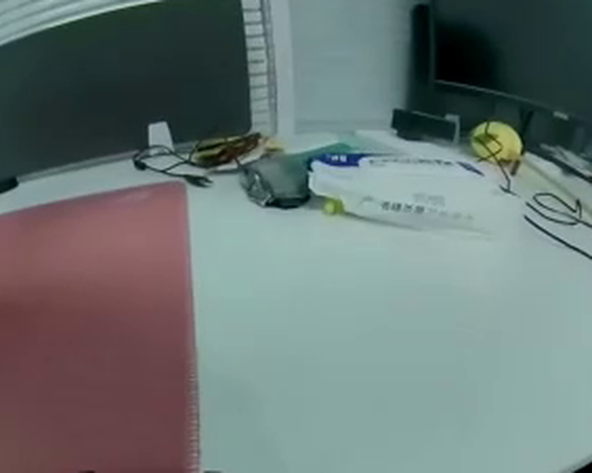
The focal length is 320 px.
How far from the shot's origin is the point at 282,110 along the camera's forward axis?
1.933ft

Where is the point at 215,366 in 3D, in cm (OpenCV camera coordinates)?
(-3.7, 6.4, 14.6)

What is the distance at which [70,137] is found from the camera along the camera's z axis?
454 mm

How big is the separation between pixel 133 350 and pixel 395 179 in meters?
0.25

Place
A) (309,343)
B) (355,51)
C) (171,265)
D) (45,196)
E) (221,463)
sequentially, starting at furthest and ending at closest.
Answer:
(355,51) → (45,196) → (171,265) → (309,343) → (221,463)

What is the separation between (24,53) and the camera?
1.216ft

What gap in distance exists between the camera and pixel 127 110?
476 millimetres

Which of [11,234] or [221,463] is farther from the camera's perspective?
[11,234]

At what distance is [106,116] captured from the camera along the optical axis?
1.530 feet

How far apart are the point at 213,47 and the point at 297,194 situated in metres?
0.34

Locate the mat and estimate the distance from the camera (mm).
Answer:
[7, 343], 109 mm

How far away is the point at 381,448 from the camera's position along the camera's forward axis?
0.12 metres

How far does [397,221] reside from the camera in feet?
0.93

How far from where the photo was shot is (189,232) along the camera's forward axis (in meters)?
0.25

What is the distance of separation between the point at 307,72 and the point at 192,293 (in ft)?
1.71

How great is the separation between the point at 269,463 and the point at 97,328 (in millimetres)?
105

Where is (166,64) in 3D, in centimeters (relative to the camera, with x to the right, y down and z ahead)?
(-17.9, -28.4, 47.1)

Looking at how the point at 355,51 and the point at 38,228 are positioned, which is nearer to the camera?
the point at 38,228
